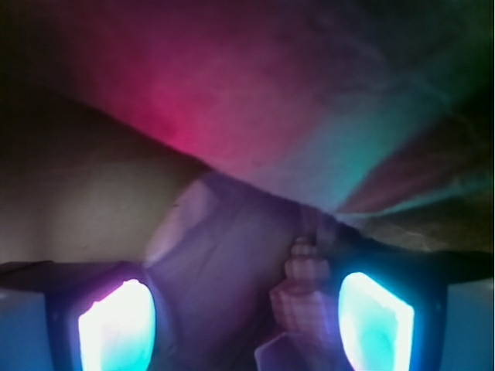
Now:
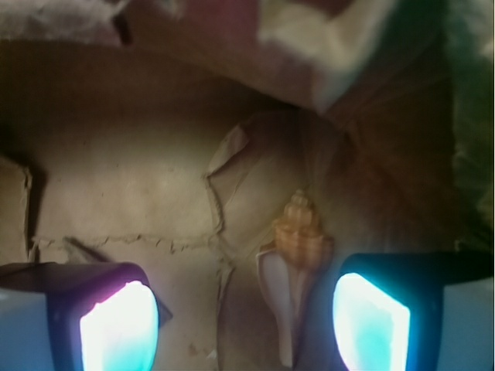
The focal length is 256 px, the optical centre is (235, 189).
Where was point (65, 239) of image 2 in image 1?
out of view
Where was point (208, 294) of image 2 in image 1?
out of view
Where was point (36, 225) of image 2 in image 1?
out of view
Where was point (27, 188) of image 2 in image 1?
out of view
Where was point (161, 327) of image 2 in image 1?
out of view
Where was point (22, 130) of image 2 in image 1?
out of view
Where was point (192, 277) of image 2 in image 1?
out of view
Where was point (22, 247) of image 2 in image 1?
out of view
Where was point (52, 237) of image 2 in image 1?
out of view
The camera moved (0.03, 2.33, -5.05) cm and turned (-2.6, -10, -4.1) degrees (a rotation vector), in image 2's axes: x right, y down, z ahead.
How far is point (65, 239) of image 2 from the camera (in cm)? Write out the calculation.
Same point in image 1: out of view, so can't triangulate
Depth: about 13.7 cm
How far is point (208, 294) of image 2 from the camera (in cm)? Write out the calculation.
Same point in image 1: out of view, so can't triangulate
Depth: about 13.8 cm
